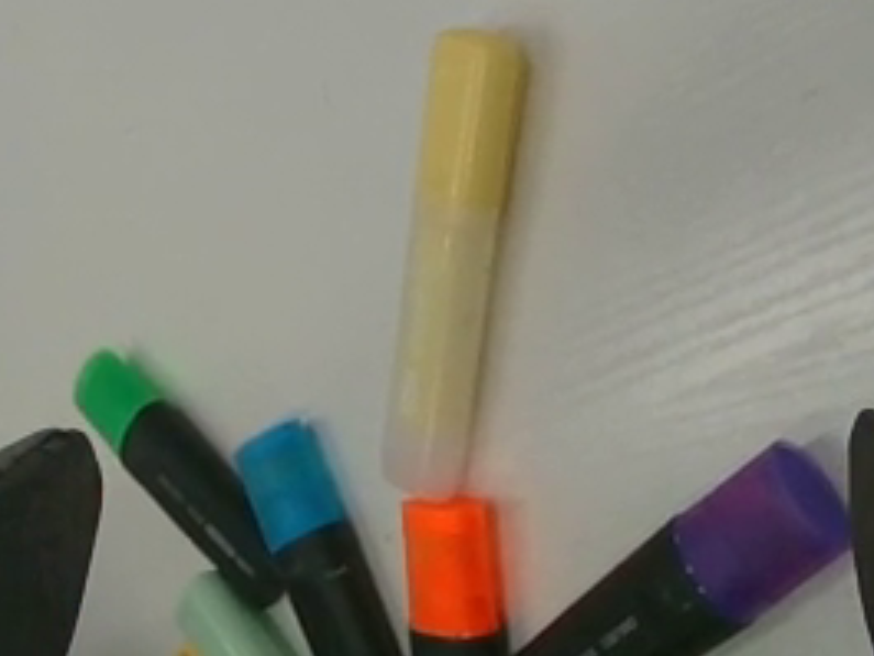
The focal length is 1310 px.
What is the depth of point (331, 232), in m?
0.366
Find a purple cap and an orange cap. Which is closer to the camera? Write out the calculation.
Purple cap: pixel (760, 535), depth ≈ 26.2 cm
Orange cap: pixel (453, 552), depth ≈ 32.4 cm
Depths: 26.2 < 32.4
Closer to the camera: purple cap
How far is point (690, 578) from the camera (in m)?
0.272
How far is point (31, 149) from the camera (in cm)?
47.2
